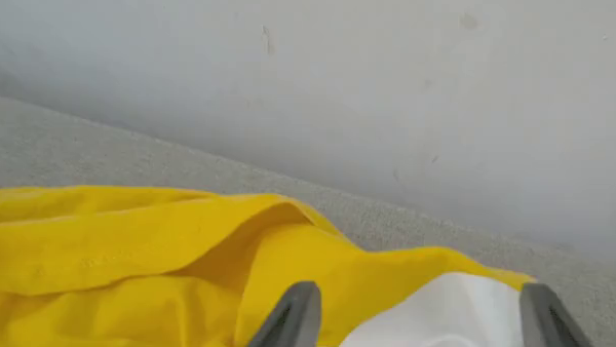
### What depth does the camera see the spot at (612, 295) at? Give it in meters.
0.217 m

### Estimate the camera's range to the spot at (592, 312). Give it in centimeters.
20.8 cm

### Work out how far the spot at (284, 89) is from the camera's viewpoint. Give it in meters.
0.346 m

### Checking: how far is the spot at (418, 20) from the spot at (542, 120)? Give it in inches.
3.6 in

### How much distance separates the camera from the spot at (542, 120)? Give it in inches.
11.1 in

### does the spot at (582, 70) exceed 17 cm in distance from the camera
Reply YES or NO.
YES

